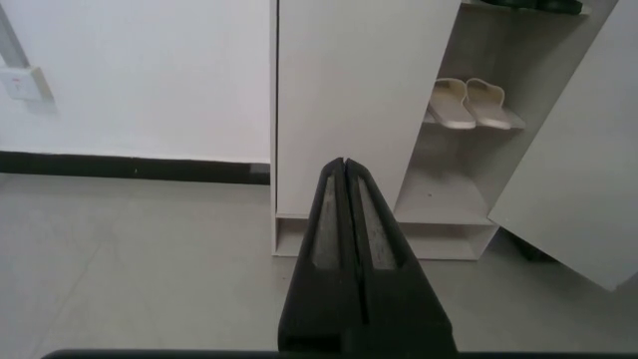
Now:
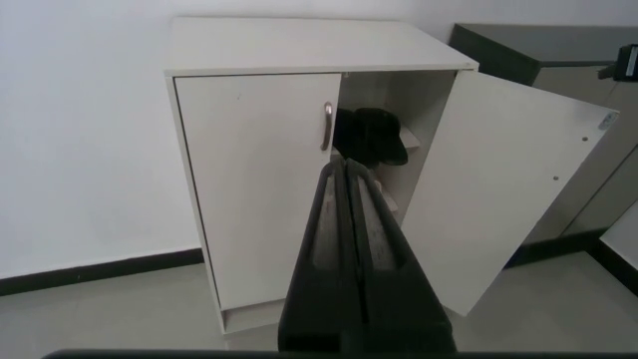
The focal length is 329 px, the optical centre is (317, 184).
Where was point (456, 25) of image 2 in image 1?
out of view
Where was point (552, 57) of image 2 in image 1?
out of view
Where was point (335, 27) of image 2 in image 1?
out of view
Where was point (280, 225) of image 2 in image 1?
[379, 86]
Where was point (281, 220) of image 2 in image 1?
[382, 77]
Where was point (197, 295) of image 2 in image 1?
[254, 214]
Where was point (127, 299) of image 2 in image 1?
[179, 203]
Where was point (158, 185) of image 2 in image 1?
[231, 66]
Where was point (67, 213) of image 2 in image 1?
[134, 86]
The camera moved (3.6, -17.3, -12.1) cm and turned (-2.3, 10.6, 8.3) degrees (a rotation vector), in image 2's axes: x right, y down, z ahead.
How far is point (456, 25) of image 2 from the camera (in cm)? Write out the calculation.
Match in image 1: out of view, so can't triangulate
Depth by eye: about 53.2 cm
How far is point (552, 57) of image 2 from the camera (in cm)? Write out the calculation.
Match in image 1: out of view, so can't triangulate
Depth by eye: about 42.5 cm
